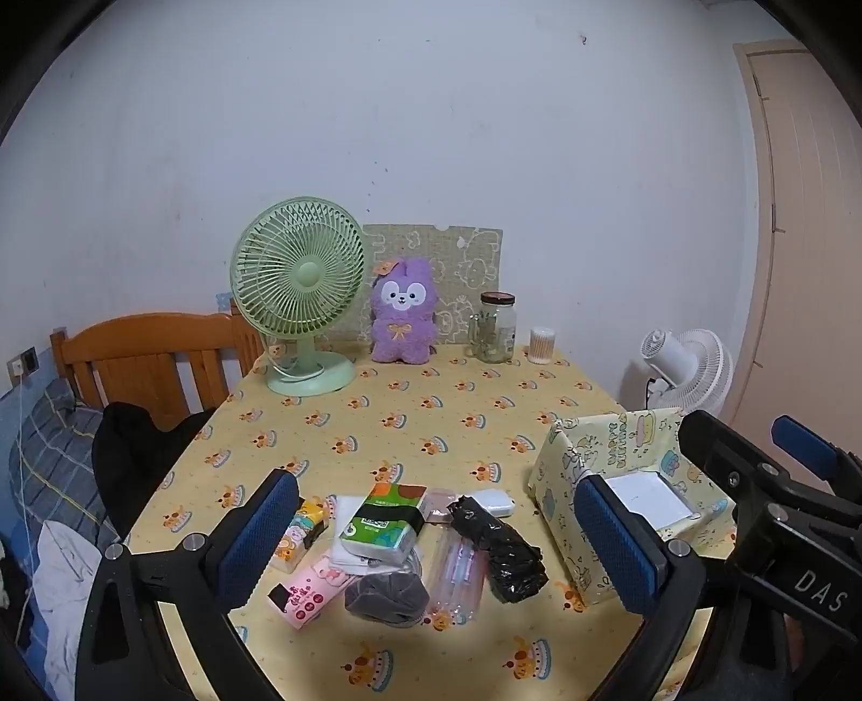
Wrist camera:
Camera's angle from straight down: 70 deg
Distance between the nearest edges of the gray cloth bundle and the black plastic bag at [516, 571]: 6.3 cm
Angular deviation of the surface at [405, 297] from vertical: 37 deg
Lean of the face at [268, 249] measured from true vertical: 0 deg
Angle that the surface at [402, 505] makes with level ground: 13 deg
